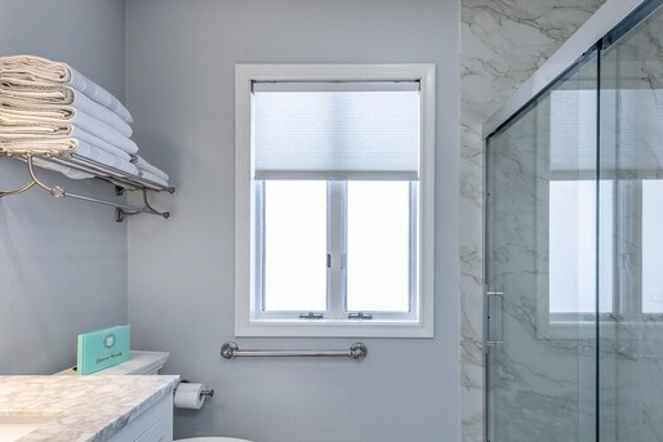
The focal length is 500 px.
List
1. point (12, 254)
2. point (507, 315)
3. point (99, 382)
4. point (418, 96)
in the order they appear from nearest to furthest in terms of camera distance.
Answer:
point (99, 382) → point (12, 254) → point (507, 315) → point (418, 96)

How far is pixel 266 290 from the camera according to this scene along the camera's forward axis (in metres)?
2.22

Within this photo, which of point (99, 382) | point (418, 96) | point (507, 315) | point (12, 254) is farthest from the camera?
point (418, 96)

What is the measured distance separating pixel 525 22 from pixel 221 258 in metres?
1.62

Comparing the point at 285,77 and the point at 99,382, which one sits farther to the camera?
the point at 285,77

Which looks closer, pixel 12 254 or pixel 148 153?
pixel 12 254

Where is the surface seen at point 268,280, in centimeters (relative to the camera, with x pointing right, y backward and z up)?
(-27, -222, -26)

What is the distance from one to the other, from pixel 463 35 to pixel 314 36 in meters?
0.63

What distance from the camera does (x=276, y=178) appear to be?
2159 millimetres

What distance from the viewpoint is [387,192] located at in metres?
2.17

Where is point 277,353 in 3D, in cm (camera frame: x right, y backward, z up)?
(-22, -208, -55)

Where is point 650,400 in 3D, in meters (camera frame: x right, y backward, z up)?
(0.66, -0.99, -0.37)

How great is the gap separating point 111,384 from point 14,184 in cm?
66

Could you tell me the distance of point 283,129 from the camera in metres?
2.16

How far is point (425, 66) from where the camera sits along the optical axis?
2087mm

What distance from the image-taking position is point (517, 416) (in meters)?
1.71

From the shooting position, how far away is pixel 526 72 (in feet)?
6.84

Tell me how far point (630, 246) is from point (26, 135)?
1.49 m

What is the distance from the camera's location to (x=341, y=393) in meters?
2.09

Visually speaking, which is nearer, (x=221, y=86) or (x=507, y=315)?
(x=507, y=315)

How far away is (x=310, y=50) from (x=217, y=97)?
0.44 m

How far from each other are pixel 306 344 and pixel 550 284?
104 centimetres

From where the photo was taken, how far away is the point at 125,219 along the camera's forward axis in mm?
2149
